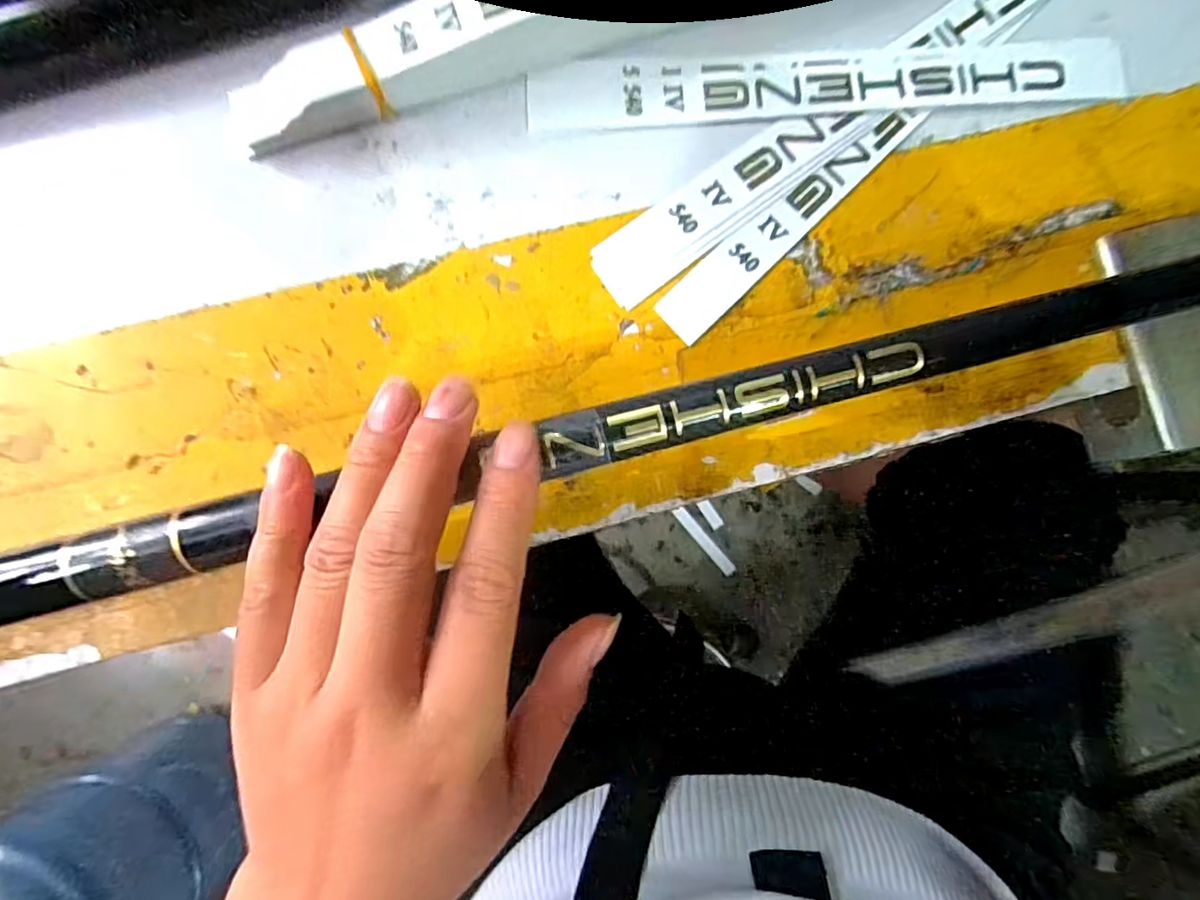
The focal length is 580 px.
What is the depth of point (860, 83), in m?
0.218
